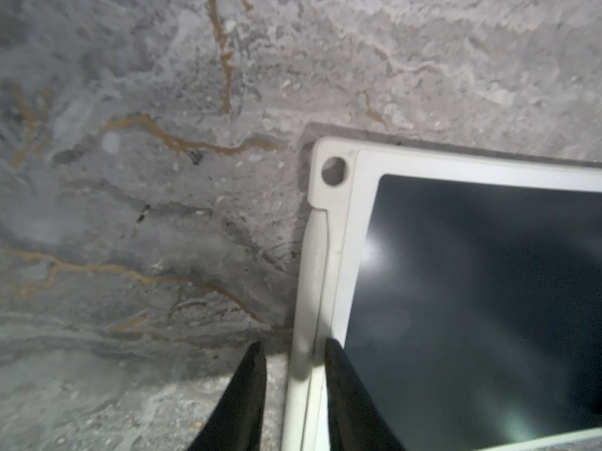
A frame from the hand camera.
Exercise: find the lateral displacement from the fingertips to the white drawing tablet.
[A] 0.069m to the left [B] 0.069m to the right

B

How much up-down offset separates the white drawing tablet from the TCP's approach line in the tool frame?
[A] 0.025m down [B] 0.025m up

B

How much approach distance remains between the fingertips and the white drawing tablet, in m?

0.011m.

